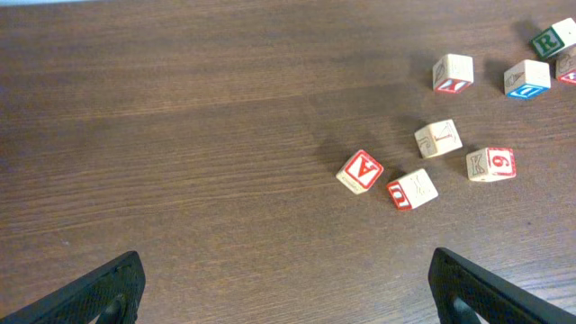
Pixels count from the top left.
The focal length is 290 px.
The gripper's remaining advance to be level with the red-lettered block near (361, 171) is 17.7 cm.
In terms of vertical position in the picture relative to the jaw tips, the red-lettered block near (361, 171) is further up.
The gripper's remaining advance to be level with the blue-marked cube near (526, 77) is 26.3 cm.
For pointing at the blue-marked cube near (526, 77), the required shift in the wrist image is up.
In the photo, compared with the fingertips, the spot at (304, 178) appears higher.
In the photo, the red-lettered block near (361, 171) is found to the right of the gripper.
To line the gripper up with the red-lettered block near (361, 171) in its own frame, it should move 7.0 cm right and 5.9 cm down.
